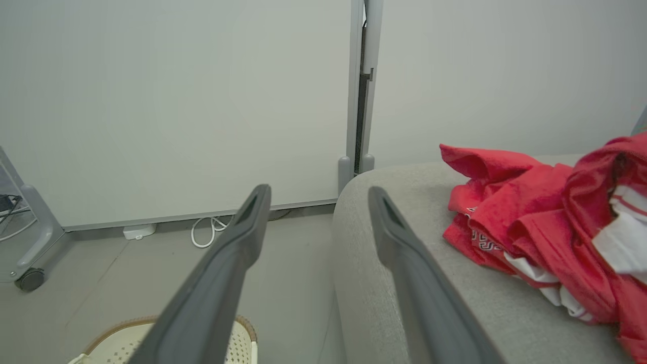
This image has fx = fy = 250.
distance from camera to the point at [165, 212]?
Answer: ~0.789 metres.
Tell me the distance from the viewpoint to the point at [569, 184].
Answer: ~0.221 metres.
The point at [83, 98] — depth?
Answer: ~0.589 metres.
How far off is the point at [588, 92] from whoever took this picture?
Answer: ~0.760 metres.
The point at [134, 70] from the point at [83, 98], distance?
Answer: ~0.156 metres.
